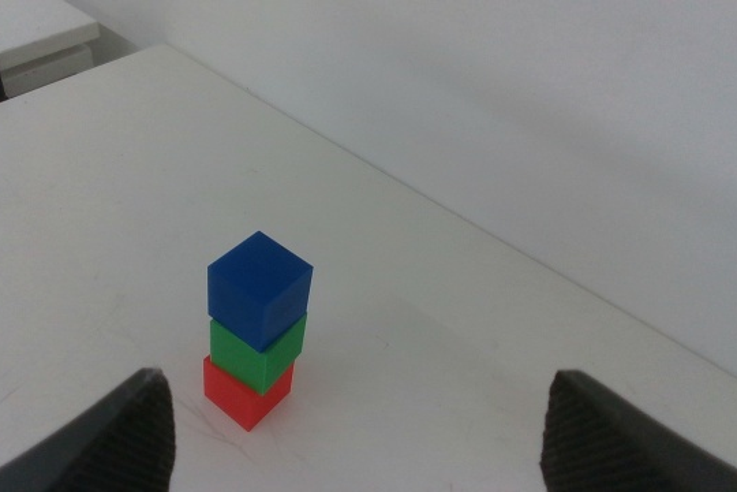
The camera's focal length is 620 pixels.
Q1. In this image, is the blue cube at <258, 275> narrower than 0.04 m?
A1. No.

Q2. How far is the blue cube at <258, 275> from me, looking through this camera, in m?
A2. I'd say 0.407 m.

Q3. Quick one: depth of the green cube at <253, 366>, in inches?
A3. I'd say 17.2 in.

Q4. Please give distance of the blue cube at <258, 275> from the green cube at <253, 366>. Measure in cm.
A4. approx 7.3 cm

